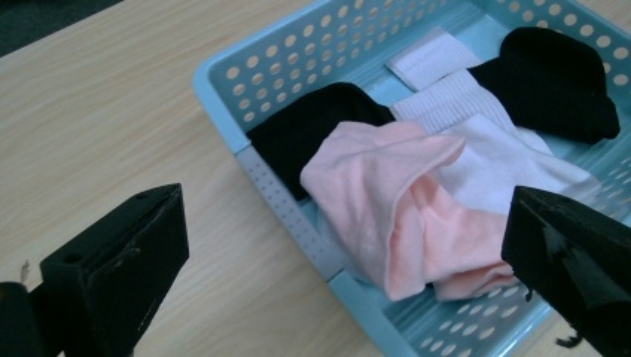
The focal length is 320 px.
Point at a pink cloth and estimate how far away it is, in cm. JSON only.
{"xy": [418, 241], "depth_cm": 19.0}
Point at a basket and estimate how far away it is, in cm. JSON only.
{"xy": [329, 45], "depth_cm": 24.5}
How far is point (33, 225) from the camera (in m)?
0.243
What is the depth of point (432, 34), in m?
0.299
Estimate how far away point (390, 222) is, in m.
0.174
